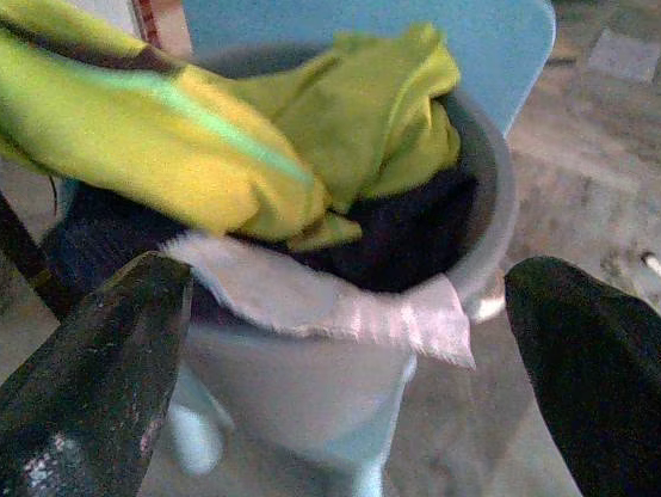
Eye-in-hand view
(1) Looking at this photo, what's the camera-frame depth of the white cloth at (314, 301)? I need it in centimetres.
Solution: 23.4 centimeters
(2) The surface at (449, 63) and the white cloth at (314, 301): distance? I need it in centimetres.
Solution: 22.8 centimeters
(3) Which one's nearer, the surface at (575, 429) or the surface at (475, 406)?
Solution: the surface at (575, 429)
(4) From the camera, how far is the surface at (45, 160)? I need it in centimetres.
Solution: 22.8 centimeters
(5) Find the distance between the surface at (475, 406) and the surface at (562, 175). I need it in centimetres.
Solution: 63.5 centimeters
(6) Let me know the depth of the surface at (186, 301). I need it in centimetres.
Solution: 9.8 centimeters
